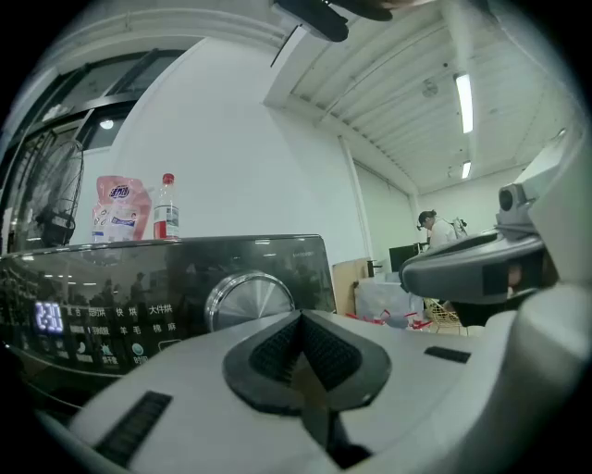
[INFO] estimated 3D distance, the point at (363, 188) to the point at (287, 111): 152.8 centimetres.
[INFO] estimated 3D distance, the point at (354, 305) to the point at (298, 198): 115.2 centimetres.
[INFO] estimated 3D distance, the point at (253, 347) to the point at (222, 311): 4.9 centimetres.
[INFO] lens-to-point at (297, 270) distance: 13.1 centimetres.
